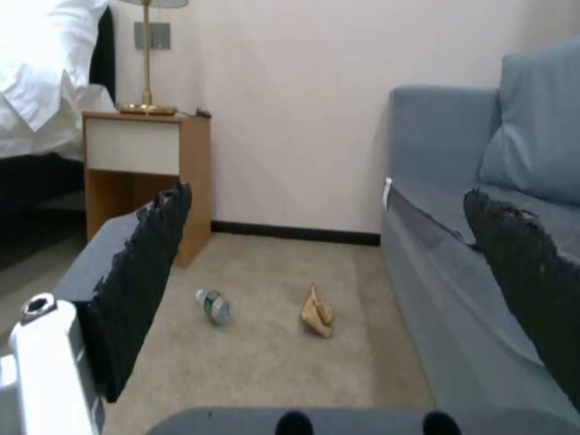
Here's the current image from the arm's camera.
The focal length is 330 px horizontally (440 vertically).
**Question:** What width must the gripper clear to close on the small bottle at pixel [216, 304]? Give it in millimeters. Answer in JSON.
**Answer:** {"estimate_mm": 67}

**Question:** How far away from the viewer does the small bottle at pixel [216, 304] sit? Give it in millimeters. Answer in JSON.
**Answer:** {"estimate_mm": 952}

